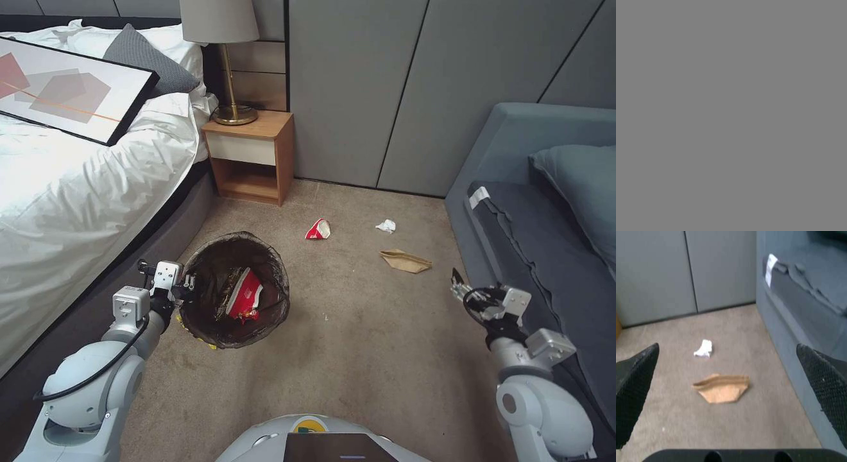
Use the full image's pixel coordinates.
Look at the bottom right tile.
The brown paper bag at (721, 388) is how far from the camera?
61.9 cm.
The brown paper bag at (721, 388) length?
About 21.6 cm.
